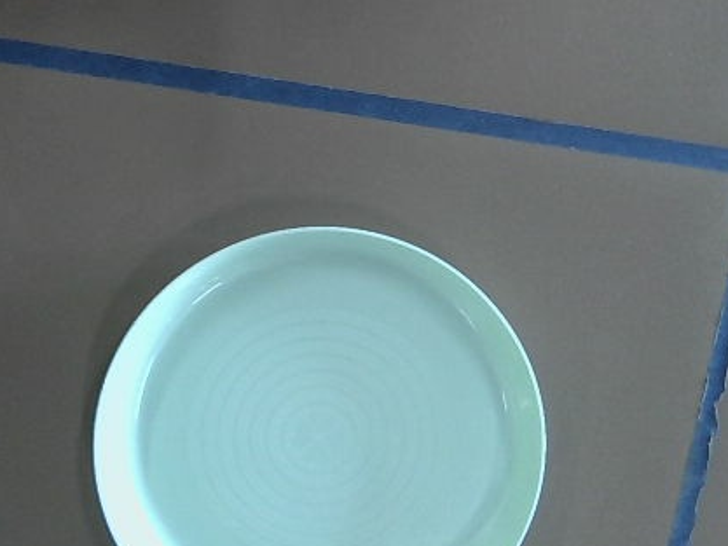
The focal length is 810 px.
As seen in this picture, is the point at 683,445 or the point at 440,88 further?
the point at 683,445

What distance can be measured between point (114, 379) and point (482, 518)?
17.0cm

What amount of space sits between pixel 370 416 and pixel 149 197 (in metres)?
0.133

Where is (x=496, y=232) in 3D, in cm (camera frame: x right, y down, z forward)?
(5.6, -1.7, 35.0)

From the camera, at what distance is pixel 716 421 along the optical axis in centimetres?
36.5

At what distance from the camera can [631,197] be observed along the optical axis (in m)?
0.352

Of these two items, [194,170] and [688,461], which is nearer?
[194,170]

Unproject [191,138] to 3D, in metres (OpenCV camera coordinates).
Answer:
(-0.072, -0.056, 0.337)

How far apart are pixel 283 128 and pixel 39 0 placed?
0.371ft

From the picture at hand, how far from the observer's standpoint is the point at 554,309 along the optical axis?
0.356 m

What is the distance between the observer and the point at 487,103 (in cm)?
34.4

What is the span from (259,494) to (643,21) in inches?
10.10

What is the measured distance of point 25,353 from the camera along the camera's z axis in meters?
0.342

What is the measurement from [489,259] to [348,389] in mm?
83

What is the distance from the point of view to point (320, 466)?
1.156 feet

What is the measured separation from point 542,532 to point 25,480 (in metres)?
0.230

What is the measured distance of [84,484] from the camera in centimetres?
35.0

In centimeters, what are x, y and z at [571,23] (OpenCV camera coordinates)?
(8.5, -10.3, 34.3)

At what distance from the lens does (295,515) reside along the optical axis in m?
0.353

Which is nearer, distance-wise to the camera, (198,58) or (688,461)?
(198,58)

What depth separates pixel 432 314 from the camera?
34.8cm
